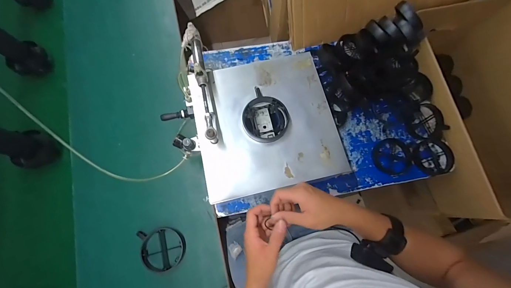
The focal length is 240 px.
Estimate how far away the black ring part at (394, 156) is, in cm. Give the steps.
Endpoints: (371, 156), (411, 156)
Physical size ≈ 11.1 cm
Size in the image = 411 - 371 = 40 px
Distance = focal length × physical size / size in the image = 240 × 11.1 / 40 = 66.6 cm
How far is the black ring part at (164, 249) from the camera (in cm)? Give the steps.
Endpoints: (140, 249), (186, 249)
Physical size ≈ 11.4 cm
Size in the image = 186 - 140 = 46 px
Distance = focal length × physical size / size in the image = 240 × 11.4 / 46 = 59.5 cm
